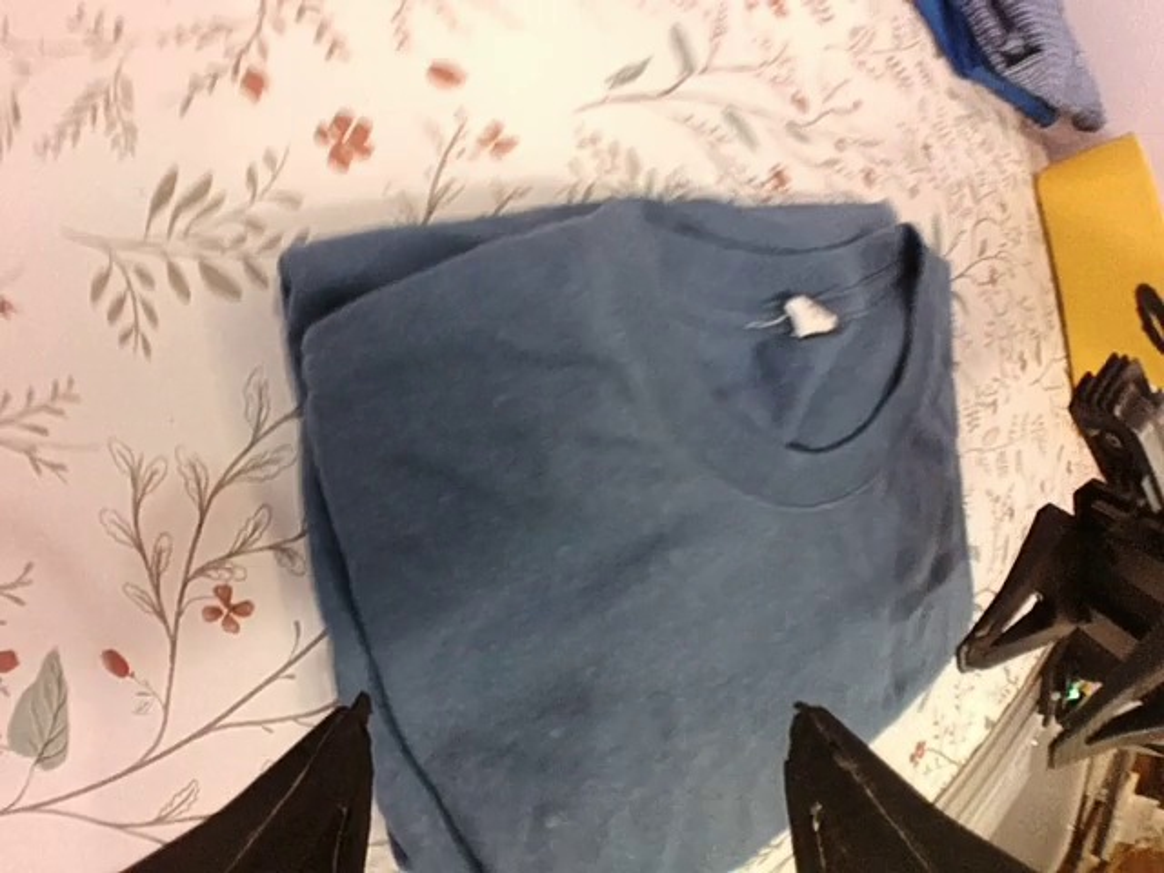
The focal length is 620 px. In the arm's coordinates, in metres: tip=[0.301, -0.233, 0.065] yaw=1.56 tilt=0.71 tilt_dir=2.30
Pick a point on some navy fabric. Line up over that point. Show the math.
Navy fabric: at (624, 519)
Going straight down, the gripper lands at: (441, 636)
Gap right in the picture ≈ 0.055 m
Gap up in the picture ≈ 0.028 m
Picture right, in the arm's axes = (cos(yaw), sin(yaw)) = (cos(1.56), sin(1.56)) = (0.011, 1.000)
Picture up, in the arm's axes = (-sin(yaw), cos(yaw)) = (-1.000, 0.011)
Move = gap right × picture right + gap up × picture up = 0.055 × (0.011, 1.000) + 0.028 × (-1.000, 0.011) = (-0.027, 0.055) m
New position = tip + move = (0.301, -0.233) + (-0.027, 0.055) = (0.274, -0.178) m
Distance to move = √((-0.027)² + 0.055²) = 0.061 m
Lined up to begin with (within 0.02 m)? 0.061 ≥ 0.02, so no
